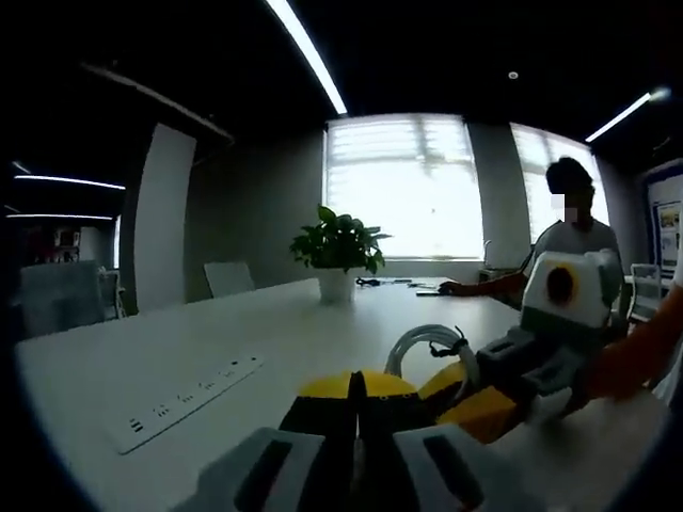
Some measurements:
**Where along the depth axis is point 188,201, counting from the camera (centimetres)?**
I'd estimate 274.8 cm.

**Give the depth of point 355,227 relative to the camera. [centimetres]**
That's 88.9 cm.

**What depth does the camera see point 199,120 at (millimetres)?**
Somewhere near 1733 mm.

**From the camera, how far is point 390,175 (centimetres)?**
It's 230.8 cm away.

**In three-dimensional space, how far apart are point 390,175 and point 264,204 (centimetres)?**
Approximately 150.9 cm.

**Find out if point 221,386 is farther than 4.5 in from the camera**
Yes.

